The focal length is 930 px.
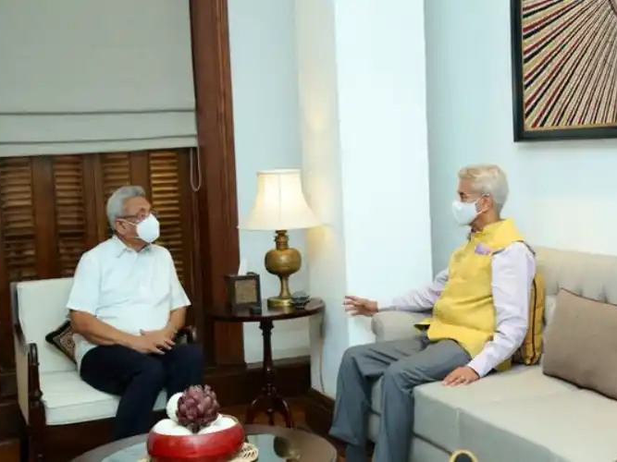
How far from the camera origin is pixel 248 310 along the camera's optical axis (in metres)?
4.33

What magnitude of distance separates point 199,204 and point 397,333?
5.28 feet

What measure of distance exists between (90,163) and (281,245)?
118 cm

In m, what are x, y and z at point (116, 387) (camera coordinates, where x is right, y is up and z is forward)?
(-0.78, -0.63, 3.77)

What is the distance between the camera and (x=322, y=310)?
4433 mm

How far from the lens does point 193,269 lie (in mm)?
5085

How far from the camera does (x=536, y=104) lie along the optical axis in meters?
3.88

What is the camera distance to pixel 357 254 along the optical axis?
426 cm

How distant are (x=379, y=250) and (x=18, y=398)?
1.77m

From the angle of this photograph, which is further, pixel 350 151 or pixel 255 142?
pixel 255 142

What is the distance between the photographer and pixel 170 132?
16.0 feet

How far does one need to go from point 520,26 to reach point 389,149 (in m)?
0.80

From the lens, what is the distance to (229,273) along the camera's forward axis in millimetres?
4942

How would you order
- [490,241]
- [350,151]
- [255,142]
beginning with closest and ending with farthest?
[490,241] → [350,151] → [255,142]

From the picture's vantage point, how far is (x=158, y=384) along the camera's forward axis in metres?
3.78

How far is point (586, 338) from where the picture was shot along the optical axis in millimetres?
3131

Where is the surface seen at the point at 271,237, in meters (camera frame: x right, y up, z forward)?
(-0.20, -0.04, 5.04)

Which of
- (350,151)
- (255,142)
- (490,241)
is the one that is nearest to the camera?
(490,241)

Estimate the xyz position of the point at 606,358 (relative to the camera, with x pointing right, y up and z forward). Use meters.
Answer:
(0.98, -0.42, 3.05)

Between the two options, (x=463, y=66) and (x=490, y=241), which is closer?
(x=490, y=241)

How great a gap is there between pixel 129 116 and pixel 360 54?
130 cm

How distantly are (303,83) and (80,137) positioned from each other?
1161mm
